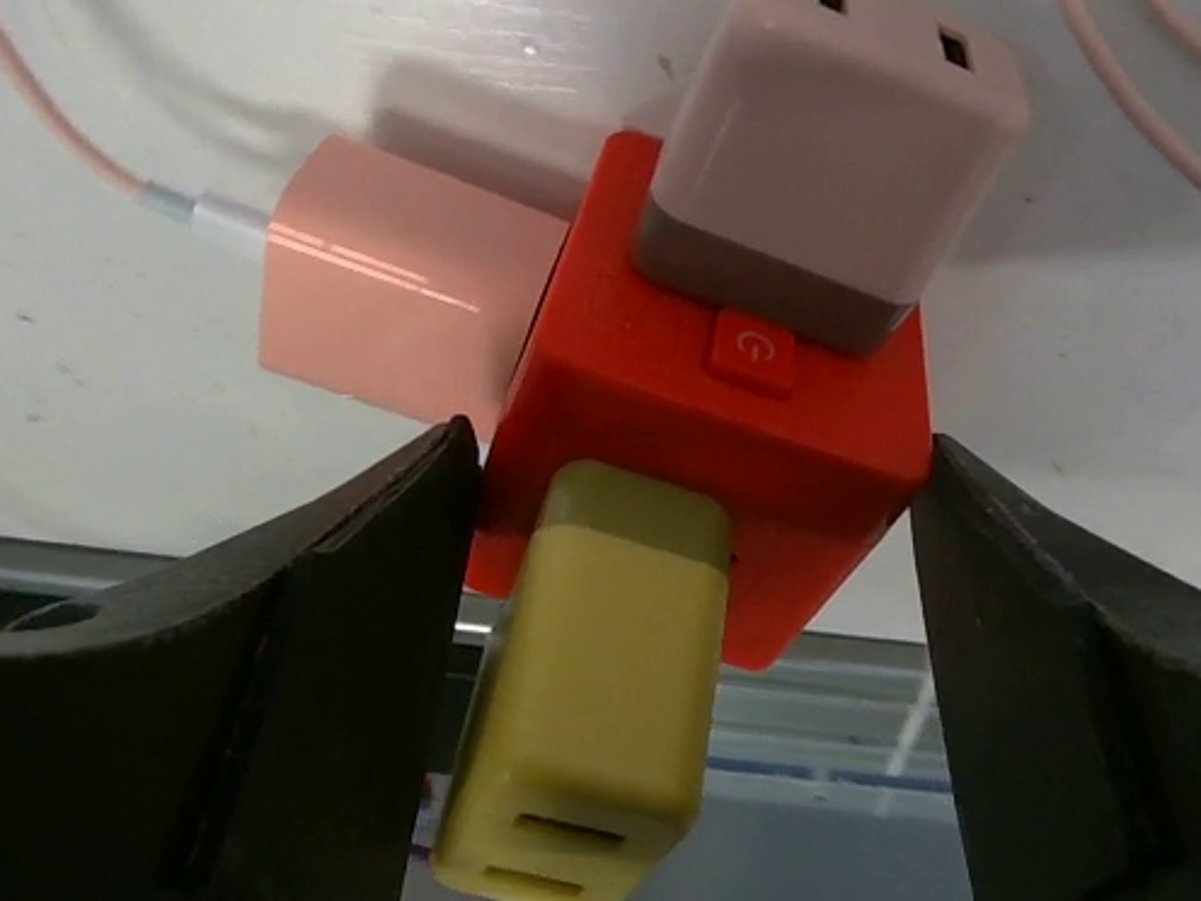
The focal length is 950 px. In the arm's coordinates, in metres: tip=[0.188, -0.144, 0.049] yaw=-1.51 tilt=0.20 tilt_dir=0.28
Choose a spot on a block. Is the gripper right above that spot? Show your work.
Block: pixel (621, 354)
Where the gripper would land: (699, 448)
Error right in the picture: about -0.009 m
Error up in the picture: about 0.029 m
Picture right, in the arm's axes = (cos(yaw), sin(yaw)) = (cos(-1.51), sin(-1.51)) = (0.061, -0.998)
Picture up, in the arm's axes = (-sin(yaw), cos(yaw)) = (0.998, 0.061)
Move = error right * picture right + error up * picture up = -0.009 * (0.061, -0.998) + 0.029 * (0.998, 0.061) = (0.028, 0.011) m
New position = tip + move = (0.188, -0.144) + (0.028, 0.011) = (0.216, -0.133) m
Distance to move = sqrt(0.028^2 + 0.011^2) = 0.030 m
Lined up (within 0.02 m)? 0.030 >= 0.02, so no
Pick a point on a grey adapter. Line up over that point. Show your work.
Grey adapter: pixel (839, 148)
Where the gripper would land: (699, 448)
Error right in the picture: about 0.018 m
Error up in the picture: about 0.051 m
Picture right, in the arm's axes = (cos(yaw), sin(yaw)) = (cos(-1.51), sin(-1.51)) = (0.061, -0.998)
Picture up, in the arm's axes = (-sin(yaw), cos(yaw)) = (0.998, 0.061)
Move = error right * picture right + error up * picture up = 0.018 * (0.061, -0.998) + 0.051 * (0.998, 0.061) = (0.052, -0.015) m
New position = tip + move = (0.188, -0.144) + (0.052, -0.015) = (0.240, -0.159) m
Distance to move = sqrt(0.052^2 + (-0.015)^2) = 0.054 m
Lined up before the move (within 0.02 m)? 0.054 >= 0.02, so no
